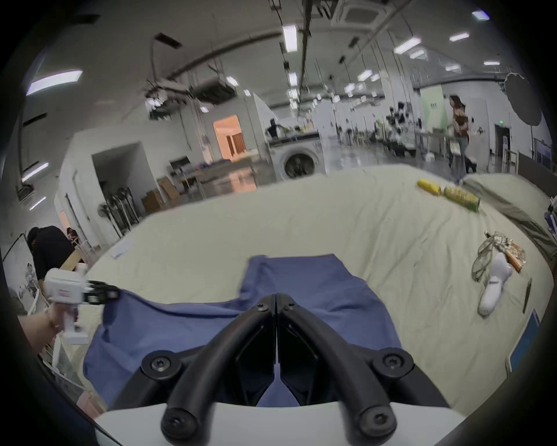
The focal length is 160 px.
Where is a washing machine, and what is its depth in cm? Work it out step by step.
Location: (296, 157)
Opposite edges: (271, 161), (323, 151)
Apparent size = √((323 - 271)² + (161 - 151)²) = 53 px
Physical size ≈ 59.9 cm
Depth = focal length · physical size / apparent size = 160 · 59.9 / 53 = 180.8 cm
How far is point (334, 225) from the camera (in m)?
0.44
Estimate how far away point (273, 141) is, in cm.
171.5
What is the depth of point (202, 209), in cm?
85.6
